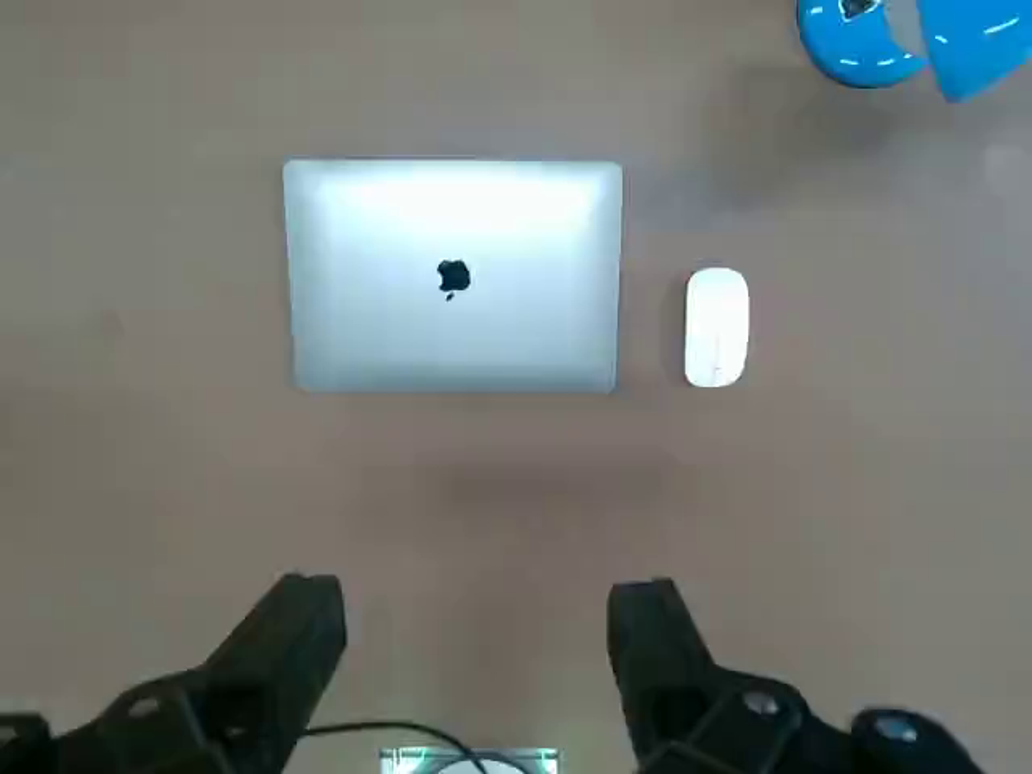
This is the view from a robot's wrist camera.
How wide do my fingers need to spread to hold the white mouse? (Unit: centimeters) No need to be exact.
Approximately 6 cm.

What distance separates the white mouse from the camera? (Unit: centimeters) No need to be exact.
I'd say 58 cm.

How long would the white mouse be if I held it up to a ruler? (Unit: centimeters) No need to be exact.
11 cm, roughly.

